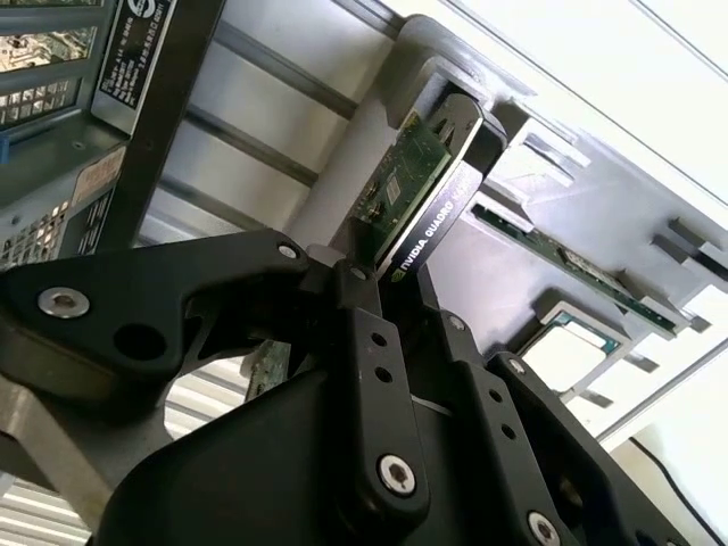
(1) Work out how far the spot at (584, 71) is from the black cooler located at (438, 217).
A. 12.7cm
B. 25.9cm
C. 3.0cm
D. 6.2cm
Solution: A.
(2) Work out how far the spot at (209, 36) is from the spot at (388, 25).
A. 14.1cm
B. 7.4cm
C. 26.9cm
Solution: B.
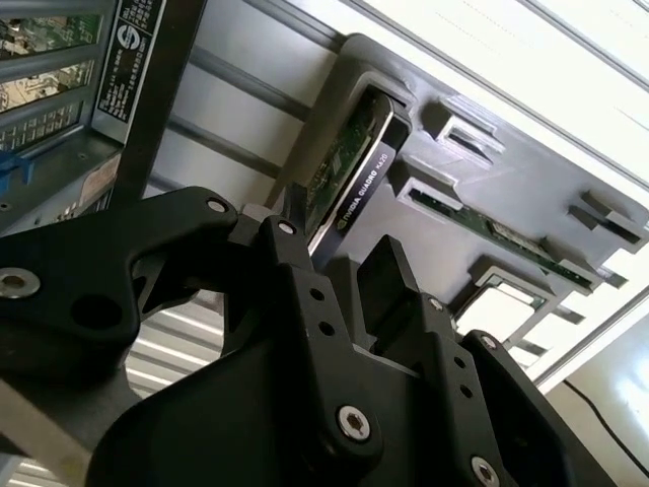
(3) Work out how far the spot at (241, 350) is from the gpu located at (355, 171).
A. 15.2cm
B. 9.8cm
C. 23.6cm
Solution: B.
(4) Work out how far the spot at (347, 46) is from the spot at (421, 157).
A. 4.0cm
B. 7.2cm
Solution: B.
